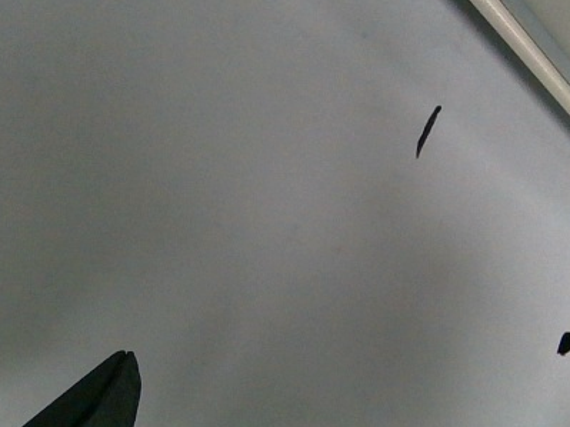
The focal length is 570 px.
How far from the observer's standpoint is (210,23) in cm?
15.9

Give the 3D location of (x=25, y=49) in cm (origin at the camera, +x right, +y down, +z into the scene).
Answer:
(-5.9, -3.7, 13.3)

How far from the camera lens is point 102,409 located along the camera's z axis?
85 millimetres

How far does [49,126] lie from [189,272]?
52mm

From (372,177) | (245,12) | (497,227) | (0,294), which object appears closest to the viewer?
(0,294)

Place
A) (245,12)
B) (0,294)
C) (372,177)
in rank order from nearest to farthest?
(0,294) → (245,12) → (372,177)

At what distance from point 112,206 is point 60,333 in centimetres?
3.3

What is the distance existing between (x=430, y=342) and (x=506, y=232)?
0.064 metres

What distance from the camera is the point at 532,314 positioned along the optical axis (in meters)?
0.264

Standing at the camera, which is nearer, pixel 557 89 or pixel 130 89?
pixel 130 89

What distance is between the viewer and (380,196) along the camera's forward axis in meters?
0.200

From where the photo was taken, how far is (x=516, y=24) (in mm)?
184

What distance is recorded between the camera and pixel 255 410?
174 mm

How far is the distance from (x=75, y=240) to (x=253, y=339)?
0.199 feet

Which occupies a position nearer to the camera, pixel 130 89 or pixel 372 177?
pixel 130 89

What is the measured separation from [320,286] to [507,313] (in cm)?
11.3

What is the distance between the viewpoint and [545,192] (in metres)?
0.265

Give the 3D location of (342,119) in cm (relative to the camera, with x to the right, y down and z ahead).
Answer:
(1.9, -3.1, 18.8)

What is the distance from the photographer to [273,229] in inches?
6.86

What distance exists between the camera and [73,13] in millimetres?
138

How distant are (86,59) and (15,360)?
7.3 cm

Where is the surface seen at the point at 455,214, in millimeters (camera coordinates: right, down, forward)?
(68, 1, 226)

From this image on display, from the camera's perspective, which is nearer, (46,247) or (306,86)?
(46,247)
